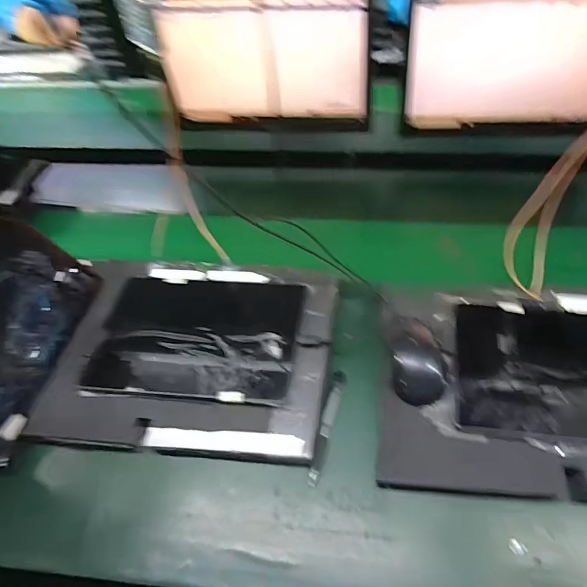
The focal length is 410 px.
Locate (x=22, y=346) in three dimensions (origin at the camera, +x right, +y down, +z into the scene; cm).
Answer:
(-31.8, 6.5, 52.7)

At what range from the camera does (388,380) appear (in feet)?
1.462

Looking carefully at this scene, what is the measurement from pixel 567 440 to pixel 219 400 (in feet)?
1.210

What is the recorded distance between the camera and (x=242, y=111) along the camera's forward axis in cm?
76.7

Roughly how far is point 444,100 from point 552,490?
1.970 ft

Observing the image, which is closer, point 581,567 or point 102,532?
point 581,567

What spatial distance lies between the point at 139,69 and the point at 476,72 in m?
0.864

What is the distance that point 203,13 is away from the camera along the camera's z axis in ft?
2.209

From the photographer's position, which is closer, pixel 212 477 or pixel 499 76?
pixel 212 477

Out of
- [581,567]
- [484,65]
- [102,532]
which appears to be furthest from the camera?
[484,65]

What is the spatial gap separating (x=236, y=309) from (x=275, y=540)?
0.374m

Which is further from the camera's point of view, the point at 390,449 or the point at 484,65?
the point at 484,65

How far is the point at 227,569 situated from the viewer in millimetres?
391

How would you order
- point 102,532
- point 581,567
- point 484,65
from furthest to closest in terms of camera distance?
point 484,65 → point 102,532 → point 581,567

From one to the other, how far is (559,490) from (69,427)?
1.728ft

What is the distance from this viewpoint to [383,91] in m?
0.694

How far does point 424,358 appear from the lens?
442 millimetres

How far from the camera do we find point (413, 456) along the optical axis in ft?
1.376

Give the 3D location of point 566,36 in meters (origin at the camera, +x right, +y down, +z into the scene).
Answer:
(0.390, -0.364, 0.568)

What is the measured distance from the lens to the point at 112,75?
3.696 ft

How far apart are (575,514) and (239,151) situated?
759mm

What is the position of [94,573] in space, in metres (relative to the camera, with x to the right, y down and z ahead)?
(-0.194, 0.278, 0.414)

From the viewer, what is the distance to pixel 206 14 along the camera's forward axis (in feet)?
2.212
